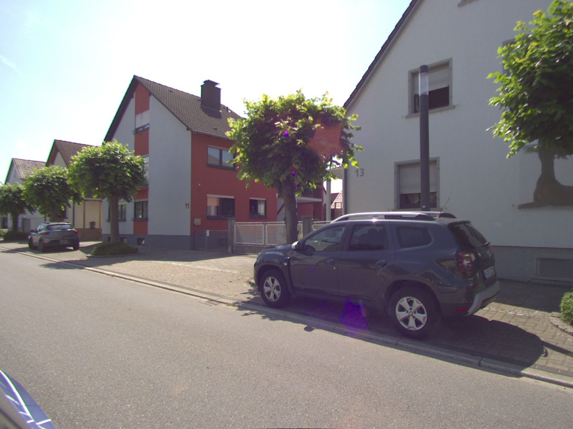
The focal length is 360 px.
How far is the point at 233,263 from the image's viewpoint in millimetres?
12933

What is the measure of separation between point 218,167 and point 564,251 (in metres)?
16.2

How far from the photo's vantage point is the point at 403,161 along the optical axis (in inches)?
420

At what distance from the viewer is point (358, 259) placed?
17.3ft

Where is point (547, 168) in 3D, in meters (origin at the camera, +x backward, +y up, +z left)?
(-8.53, 1.10, -6.39)

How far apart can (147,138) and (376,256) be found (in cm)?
2029

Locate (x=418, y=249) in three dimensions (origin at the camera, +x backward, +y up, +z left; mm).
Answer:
(-4765, -460, -1778)

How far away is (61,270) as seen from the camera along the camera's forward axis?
11604 mm

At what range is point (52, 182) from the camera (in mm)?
23134

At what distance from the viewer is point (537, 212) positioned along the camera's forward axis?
825 centimetres

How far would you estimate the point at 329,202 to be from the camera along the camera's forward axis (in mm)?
14351

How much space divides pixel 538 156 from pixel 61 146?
36742 millimetres

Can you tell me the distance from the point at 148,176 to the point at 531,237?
19842 millimetres

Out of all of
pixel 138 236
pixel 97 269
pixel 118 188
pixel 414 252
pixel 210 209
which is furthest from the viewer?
pixel 138 236

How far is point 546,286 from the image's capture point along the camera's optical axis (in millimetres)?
7604

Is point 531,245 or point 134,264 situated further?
point 134,264

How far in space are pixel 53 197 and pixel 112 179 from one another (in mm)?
10276

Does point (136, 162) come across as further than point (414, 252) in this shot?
Yes

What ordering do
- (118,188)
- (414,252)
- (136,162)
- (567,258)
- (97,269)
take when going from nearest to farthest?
(414,252), (567,258), (97,269), (118,188), (136,162)

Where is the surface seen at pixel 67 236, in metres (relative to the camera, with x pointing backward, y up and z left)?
(-19.75, -1.14, 11.82)

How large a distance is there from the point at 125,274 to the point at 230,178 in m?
10.6

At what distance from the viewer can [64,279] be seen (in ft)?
32.1

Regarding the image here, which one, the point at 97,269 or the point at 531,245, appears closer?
the point at 531,245
